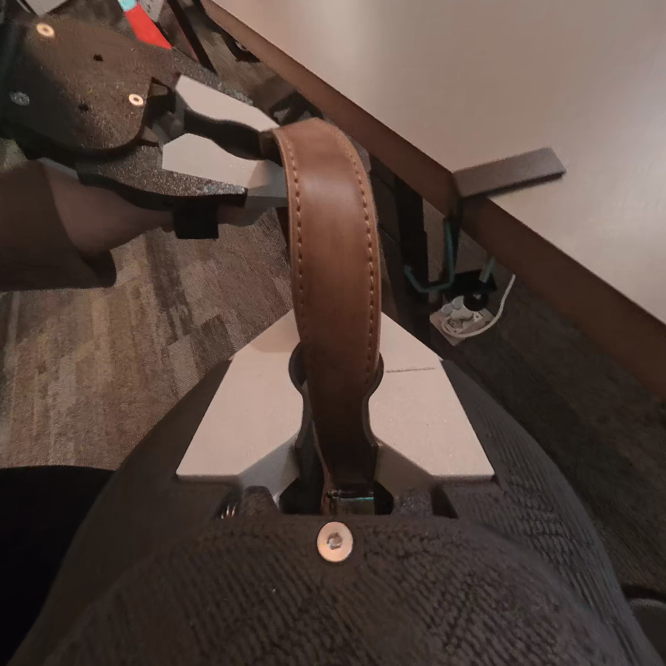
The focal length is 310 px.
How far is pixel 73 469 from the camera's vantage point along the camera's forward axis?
28.9 cm

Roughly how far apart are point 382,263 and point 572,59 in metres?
0.795

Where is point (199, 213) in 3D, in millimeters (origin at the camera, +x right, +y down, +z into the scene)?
(-73, -66, 169)

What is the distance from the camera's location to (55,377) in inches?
53.03

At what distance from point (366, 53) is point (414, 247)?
0.999 feet

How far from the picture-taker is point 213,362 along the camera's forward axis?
1147mm

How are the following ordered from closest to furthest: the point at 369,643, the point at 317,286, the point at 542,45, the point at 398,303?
the point at 369,643
the point at 317,286
the point at 542,45
the point at 398,303

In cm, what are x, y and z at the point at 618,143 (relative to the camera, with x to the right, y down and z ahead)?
(12.8, -8.5, 13.4)

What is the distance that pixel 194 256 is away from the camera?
1441mm

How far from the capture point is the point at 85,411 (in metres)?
1.215

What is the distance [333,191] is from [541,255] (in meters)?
0.105

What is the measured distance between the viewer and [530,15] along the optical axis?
0.636 ft

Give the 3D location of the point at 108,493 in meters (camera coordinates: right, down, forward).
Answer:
(-0.044, 0.031, 0.062)

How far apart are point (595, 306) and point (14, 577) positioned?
1.165 ft

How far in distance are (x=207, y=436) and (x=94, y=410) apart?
1.462m

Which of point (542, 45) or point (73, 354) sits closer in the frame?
point (542, 45)

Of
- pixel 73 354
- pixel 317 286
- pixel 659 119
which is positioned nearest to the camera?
pixel 317 286

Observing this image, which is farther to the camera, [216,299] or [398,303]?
[216,299]

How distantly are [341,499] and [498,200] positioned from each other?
0.473 ft

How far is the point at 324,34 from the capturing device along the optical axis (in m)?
0.265

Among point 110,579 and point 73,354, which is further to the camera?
point 73,354

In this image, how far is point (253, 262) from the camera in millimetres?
1316

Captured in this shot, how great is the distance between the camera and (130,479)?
6.5 centimetres
